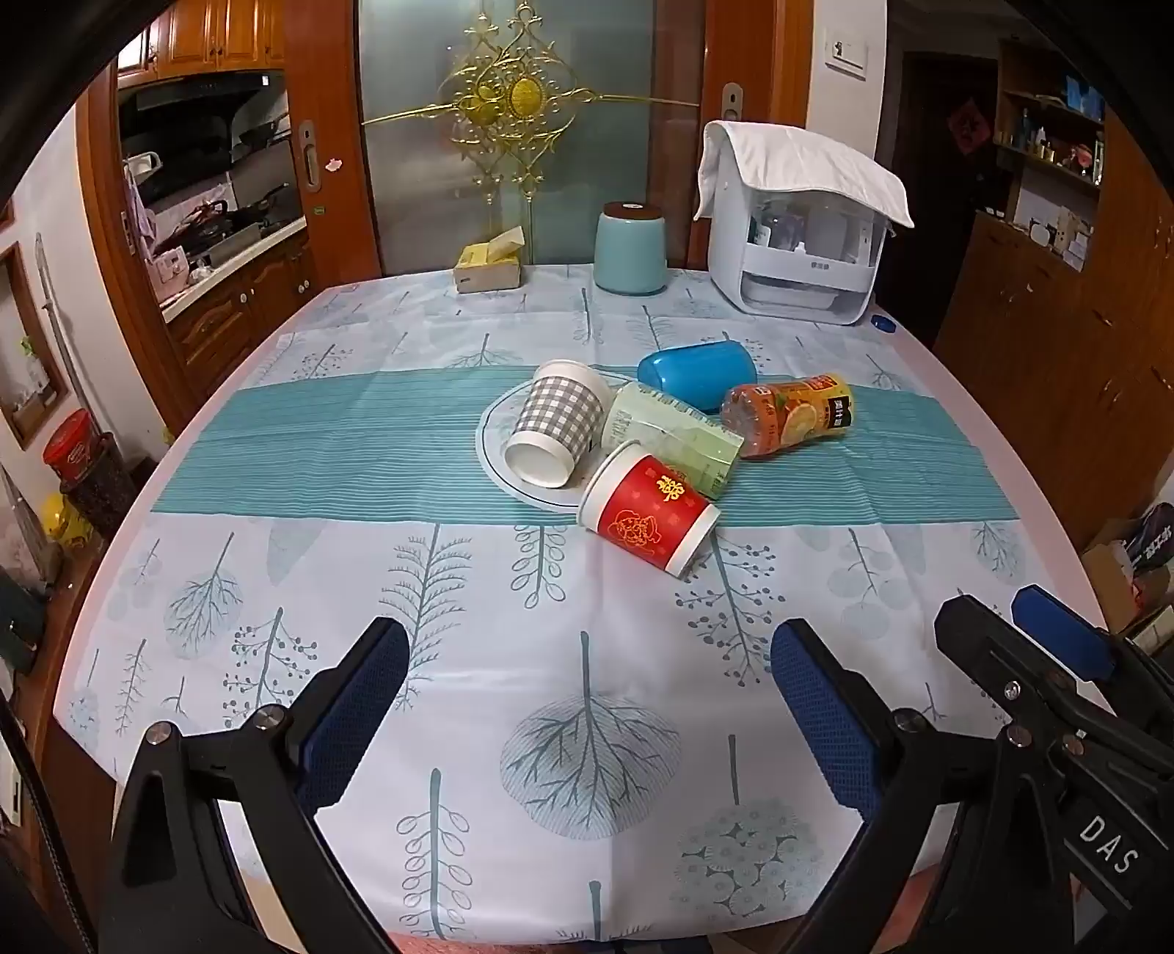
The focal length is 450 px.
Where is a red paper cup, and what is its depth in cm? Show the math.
Position in the image: (650, 508)
Endpoints: (594, 474), (703, 541)
Apparent size = sqrt((703 - 594)**2 + (541 - 474)**2) = 128 px
True size ~ 7.9 cm
Depth = focal length * true size / apparent size = 450 * 7.9 / 128 = 27.8 cm
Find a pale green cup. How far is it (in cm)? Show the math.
Position in the image: (672, 435)
Endpoints: (609, 412), (732, 466)
Apparent size = sqrt((732 - 609)**2 + (466 - 412)**2) = 134 px
True size ~ 10.1 cm
Depth = focal length * true size / apparent size = 450 * 10.1 / 134 = 33.9 cm
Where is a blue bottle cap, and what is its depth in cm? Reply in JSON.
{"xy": [885, 323], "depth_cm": 62.2}
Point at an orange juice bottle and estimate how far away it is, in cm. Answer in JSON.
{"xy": [793, 413], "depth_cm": 35.4}
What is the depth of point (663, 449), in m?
0.33
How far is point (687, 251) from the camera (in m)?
0.77
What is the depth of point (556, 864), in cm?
17.7
